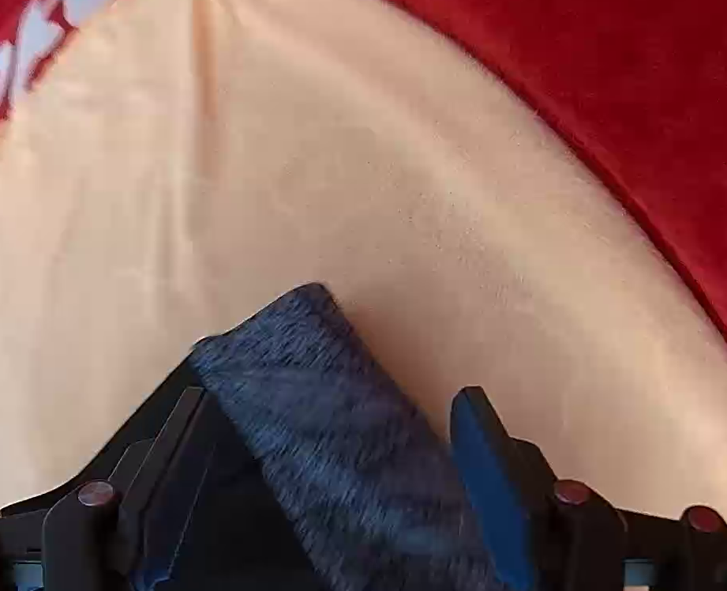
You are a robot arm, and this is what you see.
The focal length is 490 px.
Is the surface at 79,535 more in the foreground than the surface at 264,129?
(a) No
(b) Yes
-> b
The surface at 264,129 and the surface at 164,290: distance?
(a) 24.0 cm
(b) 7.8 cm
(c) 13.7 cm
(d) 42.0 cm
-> b
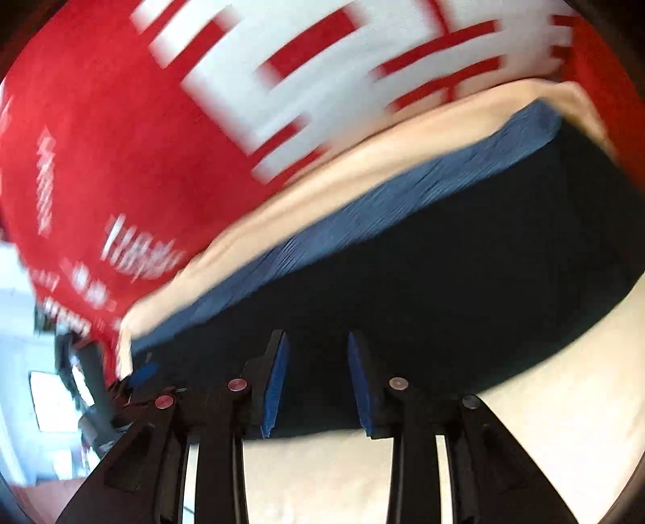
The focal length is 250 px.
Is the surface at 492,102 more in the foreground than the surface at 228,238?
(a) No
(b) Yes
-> b
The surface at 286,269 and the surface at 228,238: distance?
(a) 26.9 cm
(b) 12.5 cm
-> b
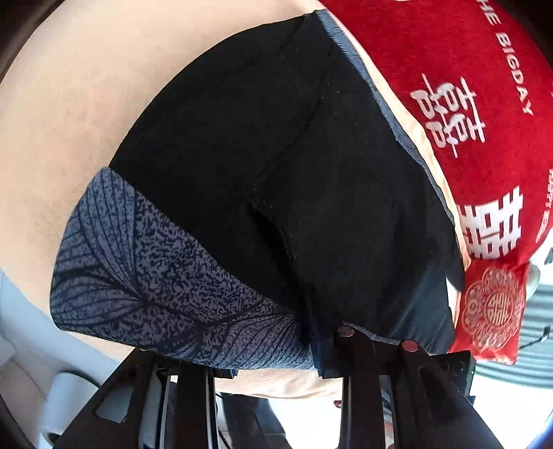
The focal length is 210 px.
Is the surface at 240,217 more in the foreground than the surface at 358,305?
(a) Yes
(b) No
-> a
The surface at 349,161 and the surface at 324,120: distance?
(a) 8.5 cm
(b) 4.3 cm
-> b
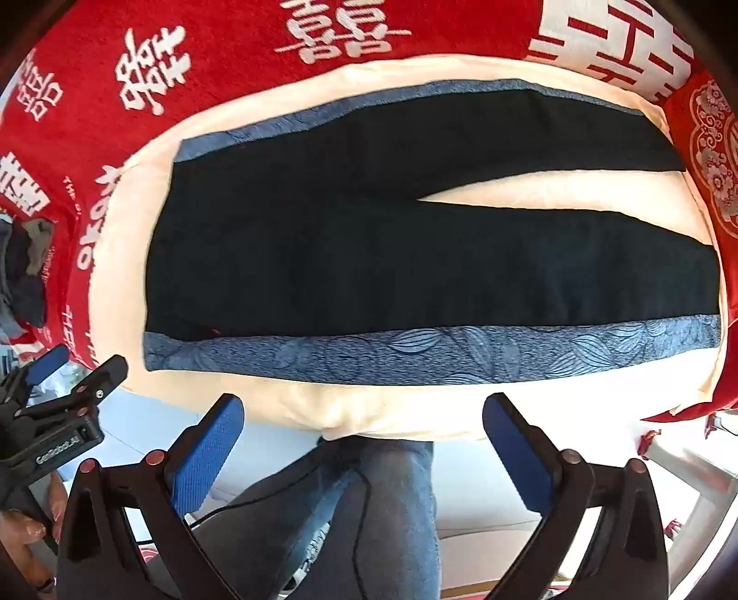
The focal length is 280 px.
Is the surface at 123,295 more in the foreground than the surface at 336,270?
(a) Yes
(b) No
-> b
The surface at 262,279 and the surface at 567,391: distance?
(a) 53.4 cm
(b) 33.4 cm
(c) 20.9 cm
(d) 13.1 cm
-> b
